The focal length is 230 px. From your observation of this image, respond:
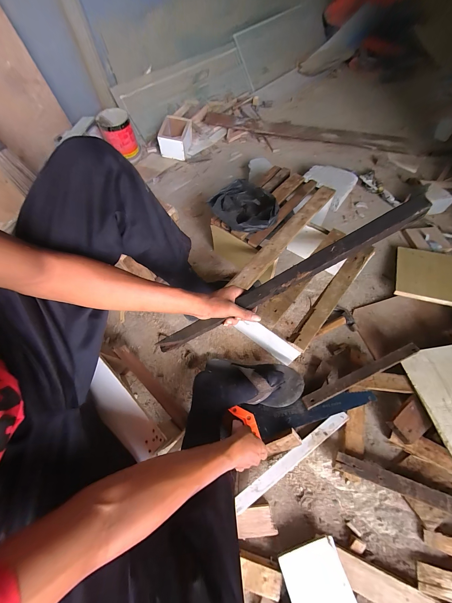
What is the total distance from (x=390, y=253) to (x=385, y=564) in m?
0.862

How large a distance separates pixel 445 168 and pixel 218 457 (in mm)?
1518

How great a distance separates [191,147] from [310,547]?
1.555 m

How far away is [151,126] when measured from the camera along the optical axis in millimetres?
1245

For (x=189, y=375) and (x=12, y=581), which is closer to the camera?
(x=12, y=581)

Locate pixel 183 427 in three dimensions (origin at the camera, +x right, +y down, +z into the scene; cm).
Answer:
(-9.8, 29.2, 53.1)

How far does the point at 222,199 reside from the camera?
687 millimetres

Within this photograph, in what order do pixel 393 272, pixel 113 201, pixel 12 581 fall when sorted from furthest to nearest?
pixel 393 272 > pixel 113 201 > pixel 12 581

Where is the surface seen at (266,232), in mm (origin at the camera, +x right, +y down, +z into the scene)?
(123, -209, 694)

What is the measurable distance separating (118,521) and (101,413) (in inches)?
8.73

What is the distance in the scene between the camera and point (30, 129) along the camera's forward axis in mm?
964

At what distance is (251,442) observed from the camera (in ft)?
1.560

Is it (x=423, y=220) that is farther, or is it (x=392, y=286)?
(x=423, y=220)

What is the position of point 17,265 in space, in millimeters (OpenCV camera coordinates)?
(-260, -45, 284)

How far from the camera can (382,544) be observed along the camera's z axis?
0.502 metres

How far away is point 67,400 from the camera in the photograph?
34.9 cm

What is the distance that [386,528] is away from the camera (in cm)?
50.1

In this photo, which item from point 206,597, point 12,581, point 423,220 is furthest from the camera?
point 423,220

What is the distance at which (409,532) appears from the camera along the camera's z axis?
0.490m

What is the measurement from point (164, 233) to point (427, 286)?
0.819 meters

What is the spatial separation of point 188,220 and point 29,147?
76.2cm

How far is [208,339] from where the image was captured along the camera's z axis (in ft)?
2.347

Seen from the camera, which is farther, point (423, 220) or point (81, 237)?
point (423, 220)
